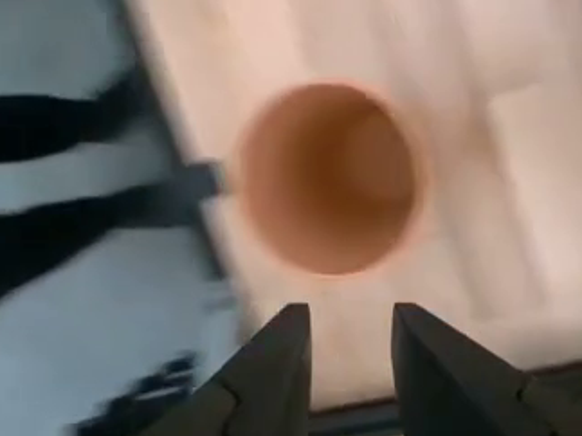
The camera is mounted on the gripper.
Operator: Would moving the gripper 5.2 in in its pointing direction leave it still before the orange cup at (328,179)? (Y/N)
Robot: Y.
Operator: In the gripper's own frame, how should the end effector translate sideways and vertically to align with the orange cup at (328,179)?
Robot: Right by 0.1 in and down by 1.5 in.
